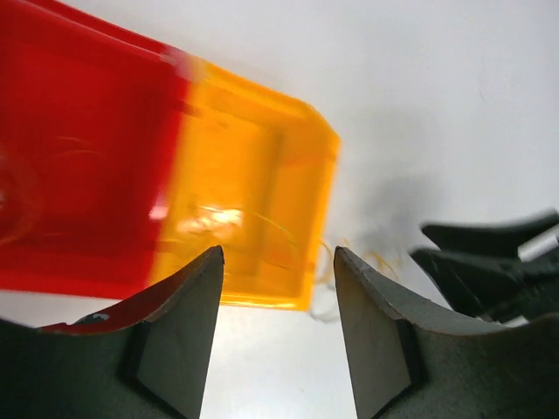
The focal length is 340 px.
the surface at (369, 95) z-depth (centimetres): 38.4
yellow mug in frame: No.
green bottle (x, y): Not in the image.
